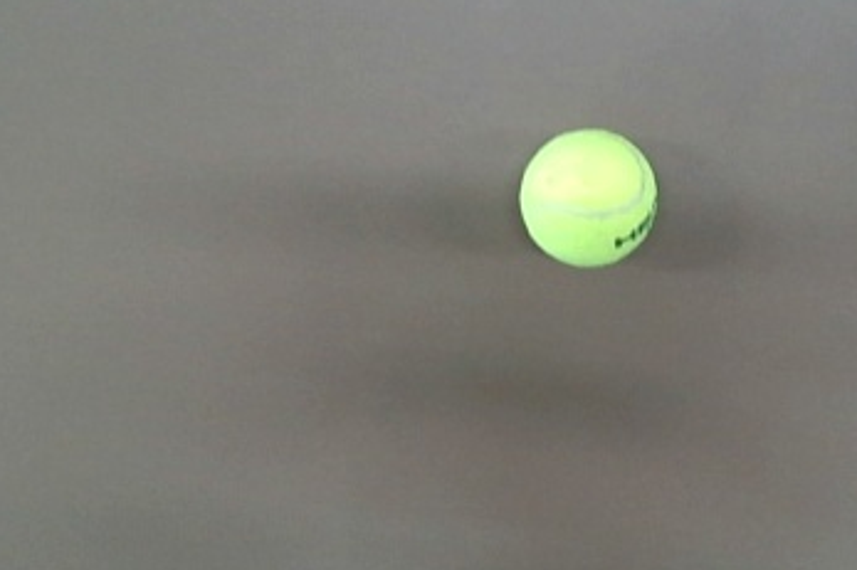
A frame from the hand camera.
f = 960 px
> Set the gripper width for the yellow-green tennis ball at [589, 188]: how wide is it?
6.3 centimetres
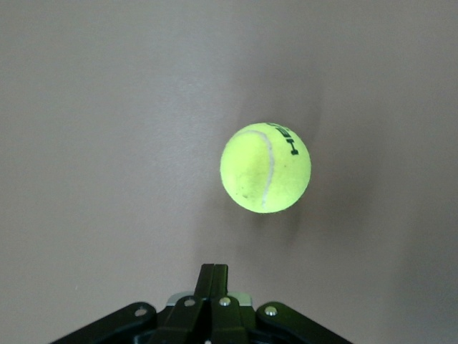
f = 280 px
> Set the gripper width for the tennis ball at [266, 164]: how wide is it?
6.3 centimetres
